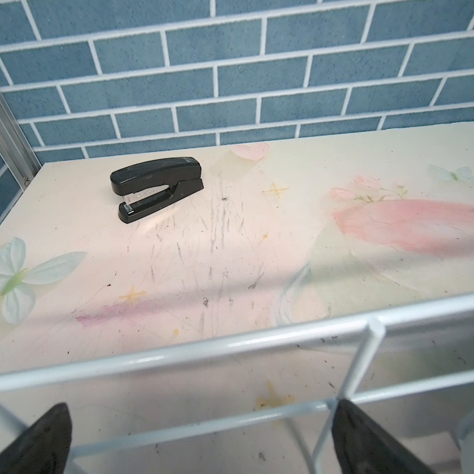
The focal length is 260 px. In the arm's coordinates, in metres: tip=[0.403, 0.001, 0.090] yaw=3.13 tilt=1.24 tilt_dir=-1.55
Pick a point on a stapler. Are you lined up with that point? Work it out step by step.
Stapler: pixel (157, 189)
Where the gripper would land if lowered straight down: (207, 460)
Gap right in the image: about -0.052 m
Gap up in the image: about 0.238 m
Image right, in the arm's axes = (cos(yaw), sin(yaw)) = (cos(3.13), sin(3.13)) = (-1.000, 0.012)
Image up, in the arm's axes = (-sin(yaw), cos(yaw)) = (-0.012, -1.000)
Move = gap right * image right + gap up * image up = -0.052 * (-1.000, 0.012) + 0.238 * (-0.012, -1.000) = (0.049, -0.239) m
Goal = tip + move = (0.403, 0.001) + (0.049, -0.239) = (0.452, -0.238) m
Distance to move = sqrt(0.049^2 + (-0.239)^2) = 0.244 m
Lined up (within 0.02 m)? 0.244 >= 0.02, so no
